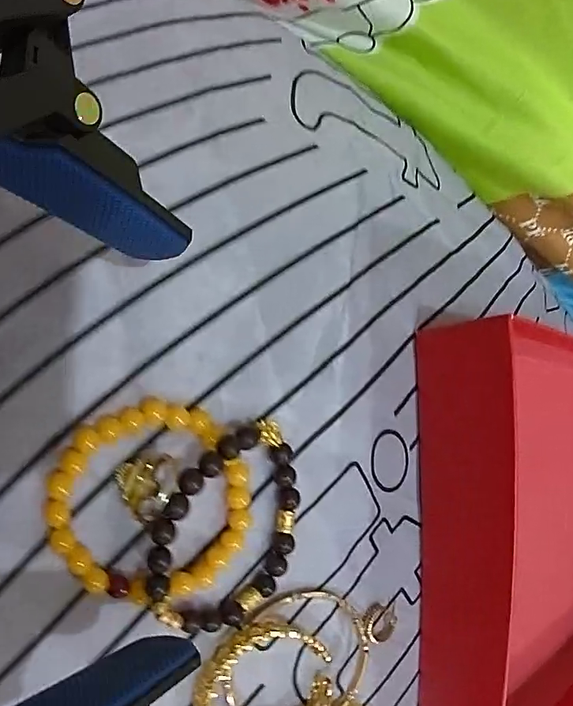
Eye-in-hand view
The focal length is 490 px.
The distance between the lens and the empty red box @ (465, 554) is 177 millimeters.
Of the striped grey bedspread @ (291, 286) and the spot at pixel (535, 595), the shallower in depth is the striped grey bedspread @ (291, 286).
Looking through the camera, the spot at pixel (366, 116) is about 211 millimeters away.
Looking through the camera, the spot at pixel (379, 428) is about 191 millimeters away.
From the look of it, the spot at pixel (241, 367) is 159 millimeters from the camera.
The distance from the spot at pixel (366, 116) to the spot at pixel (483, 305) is 119 millimeters.
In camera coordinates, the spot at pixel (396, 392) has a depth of 201 millimeters.
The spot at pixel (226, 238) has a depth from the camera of 161 millimeters.
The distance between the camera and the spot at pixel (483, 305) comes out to 250 millimeters.
